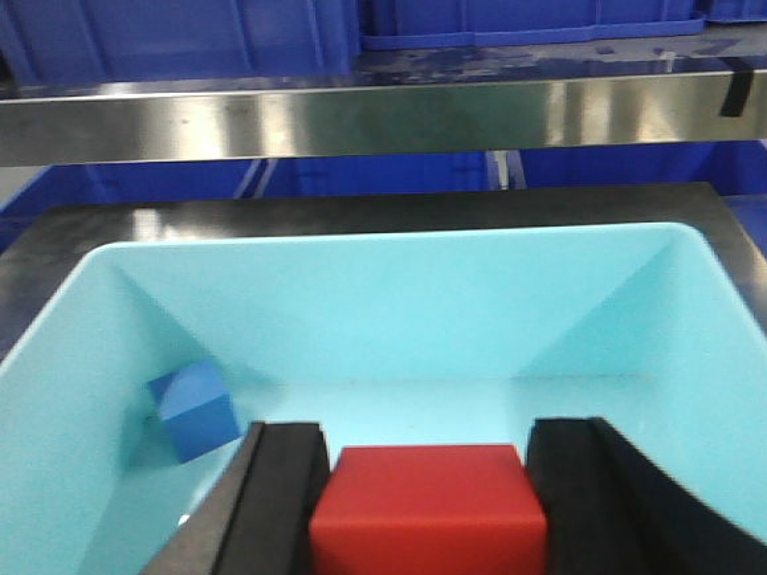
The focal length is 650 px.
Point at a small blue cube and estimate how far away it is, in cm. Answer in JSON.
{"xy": [192, 396], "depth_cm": 34.7}
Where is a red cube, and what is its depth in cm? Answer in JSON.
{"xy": [425, 531], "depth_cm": 9.2}
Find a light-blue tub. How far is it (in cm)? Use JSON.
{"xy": [431, 337], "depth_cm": 38.2}
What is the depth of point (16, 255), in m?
0.548
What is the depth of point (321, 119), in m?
0.554
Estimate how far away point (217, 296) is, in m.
0.368
